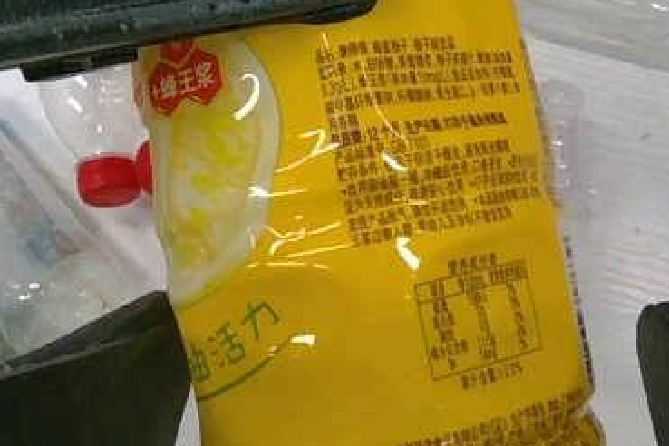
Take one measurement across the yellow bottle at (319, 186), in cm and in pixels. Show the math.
Physical size ≈ 5.8 cm
Opposite edges: (158, 219), (544, 141)
Size in pixels = √((544 − 158)² + (219 − 141)²) = 394 px
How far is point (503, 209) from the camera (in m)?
0.110
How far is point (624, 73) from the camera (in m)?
0.389
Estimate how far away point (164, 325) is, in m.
0.134
